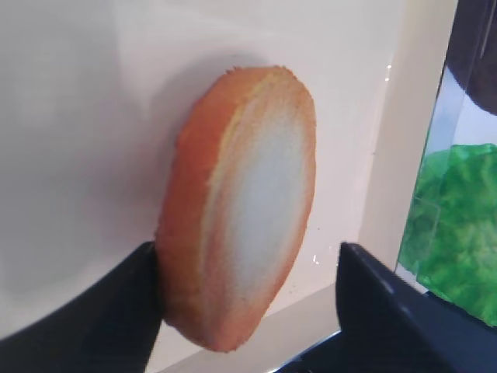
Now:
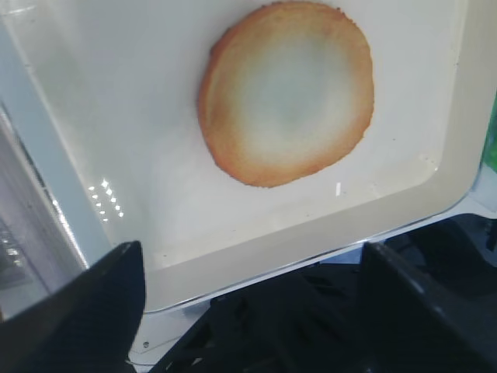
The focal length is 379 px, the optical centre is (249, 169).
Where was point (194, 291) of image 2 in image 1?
out of view
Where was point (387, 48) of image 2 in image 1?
[328, 126]
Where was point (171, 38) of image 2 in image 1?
[64, 76]
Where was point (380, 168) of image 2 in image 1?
[311, 261]
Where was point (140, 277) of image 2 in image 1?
on the gripper
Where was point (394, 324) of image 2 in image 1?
on the gripper
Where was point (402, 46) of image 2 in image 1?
[342, 125]
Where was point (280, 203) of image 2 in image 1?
hidden
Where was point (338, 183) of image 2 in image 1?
hidden
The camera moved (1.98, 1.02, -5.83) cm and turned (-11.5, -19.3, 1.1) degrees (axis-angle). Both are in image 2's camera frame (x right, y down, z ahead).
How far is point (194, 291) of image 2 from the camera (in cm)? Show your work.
Match in image 1: out of view, so can't triangulate
Estimated depth ≈ 23.6 cm
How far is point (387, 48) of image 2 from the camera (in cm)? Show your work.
Match in image 1: (328, 126)
Lens distortion: small
Corrected for the turn = (328, 126) rotated by (11.5, 19.3, -1.1) degrees = (484, 29)
Parallax in x = 484 − 387 = 97 px
Pixels from centre = 484 − 249 = 235 px
Depth = (focal length × move right − pixels from centre × move ahead) / parallax = (379 × 1.98 − 235 × (-5.83)) / 97 = (750.42 − (-1370.05)) / 97 = 2120.47 / 97 = 21.9 cm
